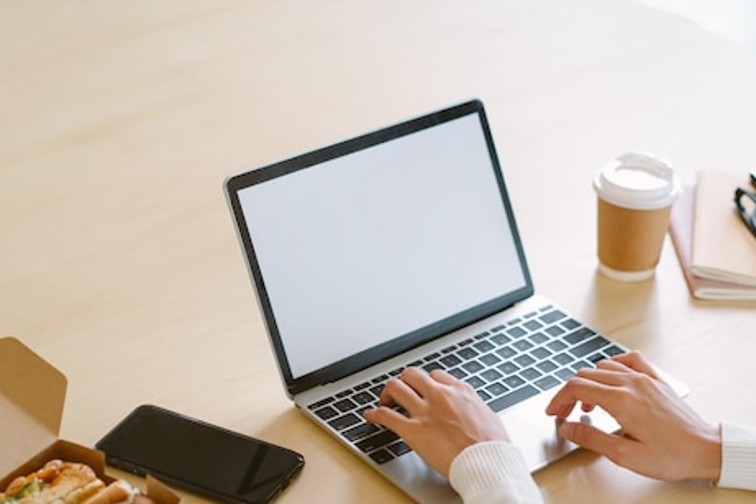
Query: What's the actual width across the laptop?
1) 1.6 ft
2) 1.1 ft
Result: 2)
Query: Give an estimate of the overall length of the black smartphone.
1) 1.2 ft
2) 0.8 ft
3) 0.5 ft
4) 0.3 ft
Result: 3)
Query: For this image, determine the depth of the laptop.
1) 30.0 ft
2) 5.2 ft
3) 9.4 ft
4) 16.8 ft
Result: 2)
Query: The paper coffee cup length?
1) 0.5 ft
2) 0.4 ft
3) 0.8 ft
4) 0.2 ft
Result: 2)
